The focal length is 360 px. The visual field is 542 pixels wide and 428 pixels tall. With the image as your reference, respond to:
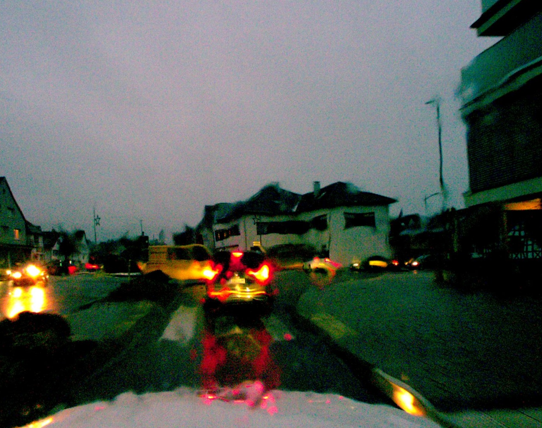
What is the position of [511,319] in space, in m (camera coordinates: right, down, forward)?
(4.40, 1.96, 7.24)

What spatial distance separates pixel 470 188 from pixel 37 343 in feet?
46.6

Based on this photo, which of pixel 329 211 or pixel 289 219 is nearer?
pixel 329 211

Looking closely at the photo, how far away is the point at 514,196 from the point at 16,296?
1346cm

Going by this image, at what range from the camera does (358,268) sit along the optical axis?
116 feet

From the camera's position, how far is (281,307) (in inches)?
406

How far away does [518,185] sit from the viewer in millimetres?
12140

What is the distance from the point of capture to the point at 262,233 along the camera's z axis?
160 ft

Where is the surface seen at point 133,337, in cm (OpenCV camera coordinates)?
(-254, 224, 625)

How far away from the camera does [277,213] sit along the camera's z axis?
49.9m

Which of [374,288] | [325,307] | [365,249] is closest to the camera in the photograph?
[325,307]

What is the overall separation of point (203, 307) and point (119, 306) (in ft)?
9.25

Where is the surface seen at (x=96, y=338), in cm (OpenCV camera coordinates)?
(-304, 213, 578)

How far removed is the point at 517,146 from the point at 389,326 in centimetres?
832

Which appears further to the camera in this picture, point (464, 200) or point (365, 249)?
point (365, 249)

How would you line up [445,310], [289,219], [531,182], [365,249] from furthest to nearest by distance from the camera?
[289,219]
[365,249]
[531,182]
[445,310]

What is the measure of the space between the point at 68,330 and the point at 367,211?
4255 cm

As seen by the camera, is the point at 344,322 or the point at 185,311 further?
the point at 185,311

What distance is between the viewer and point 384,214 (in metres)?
45.1

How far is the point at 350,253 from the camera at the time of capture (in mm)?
43587

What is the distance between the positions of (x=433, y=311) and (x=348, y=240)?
117 ft

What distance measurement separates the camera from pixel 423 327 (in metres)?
6.97

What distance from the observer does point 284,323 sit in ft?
25.8
